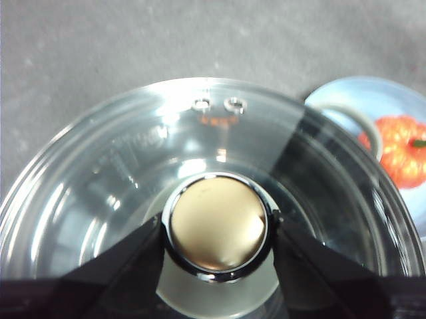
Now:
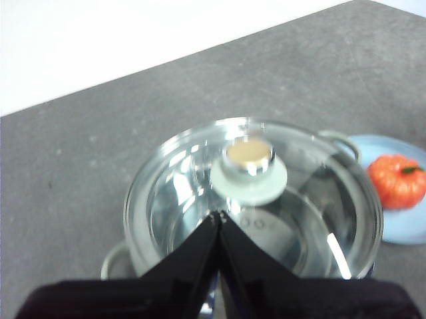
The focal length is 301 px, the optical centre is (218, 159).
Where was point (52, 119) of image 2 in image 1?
out of view
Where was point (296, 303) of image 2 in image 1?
on the gripper
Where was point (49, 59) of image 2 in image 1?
out of view
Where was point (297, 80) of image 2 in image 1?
out of view
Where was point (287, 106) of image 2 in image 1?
[256, 22]
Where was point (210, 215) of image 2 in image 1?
on the gripper
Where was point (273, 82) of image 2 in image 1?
out of view
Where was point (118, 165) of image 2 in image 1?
[9, 125]
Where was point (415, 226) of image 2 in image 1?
[411, 208]
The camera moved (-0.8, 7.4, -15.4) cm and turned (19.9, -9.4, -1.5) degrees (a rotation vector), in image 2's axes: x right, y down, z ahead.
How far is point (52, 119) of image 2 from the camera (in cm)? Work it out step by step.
Match in image 1: out of view, so can't triangulate
Depth ≈ 65.6 cm
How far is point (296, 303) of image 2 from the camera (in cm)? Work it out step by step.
Match in image 1: it moves with the camera, so can't triangulate
Depth ≈ 5.2 cm
